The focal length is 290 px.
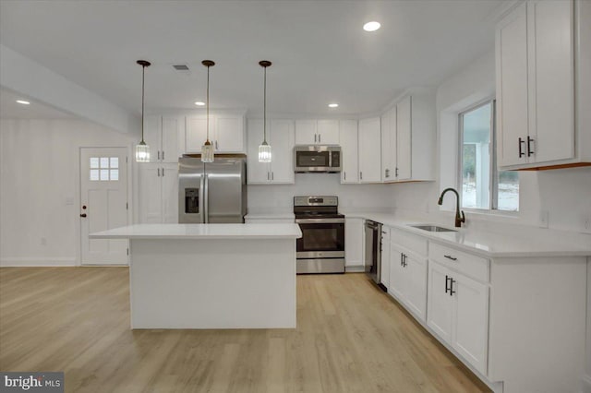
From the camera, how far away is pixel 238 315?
2.68 meters

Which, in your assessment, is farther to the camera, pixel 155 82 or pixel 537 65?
pixel 155 82

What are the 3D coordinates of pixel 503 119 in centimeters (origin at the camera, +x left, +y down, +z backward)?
(-144, -53, -202)

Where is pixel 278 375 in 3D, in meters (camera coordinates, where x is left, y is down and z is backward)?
(0.12, 1.23, -2.01)

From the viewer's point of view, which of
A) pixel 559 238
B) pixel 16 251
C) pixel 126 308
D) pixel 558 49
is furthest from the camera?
pixel 16 251

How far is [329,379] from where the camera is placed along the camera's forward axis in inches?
77.0

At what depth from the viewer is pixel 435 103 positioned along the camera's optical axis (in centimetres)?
351

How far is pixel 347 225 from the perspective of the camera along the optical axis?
4.38 metres

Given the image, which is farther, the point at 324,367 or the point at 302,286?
the point at 302,286

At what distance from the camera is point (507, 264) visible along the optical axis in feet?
5.67

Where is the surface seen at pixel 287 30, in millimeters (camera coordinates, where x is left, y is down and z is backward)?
(60, -1271, -2236)

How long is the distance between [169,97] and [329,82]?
6.77 feet

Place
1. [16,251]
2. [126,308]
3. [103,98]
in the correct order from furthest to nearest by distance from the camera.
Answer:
[16,251] > [103,98] > [126,308]

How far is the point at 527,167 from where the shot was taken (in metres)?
1.87

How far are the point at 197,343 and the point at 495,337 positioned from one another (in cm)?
216

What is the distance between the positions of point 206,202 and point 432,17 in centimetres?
325

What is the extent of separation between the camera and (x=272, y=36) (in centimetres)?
231

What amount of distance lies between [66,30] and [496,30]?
10.5 feet

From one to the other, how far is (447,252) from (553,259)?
1.99 ft

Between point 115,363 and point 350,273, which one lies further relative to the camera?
point 350,273

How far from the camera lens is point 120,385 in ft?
6.23

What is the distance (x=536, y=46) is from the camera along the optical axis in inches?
68.8

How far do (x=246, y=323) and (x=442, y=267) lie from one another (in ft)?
5.78
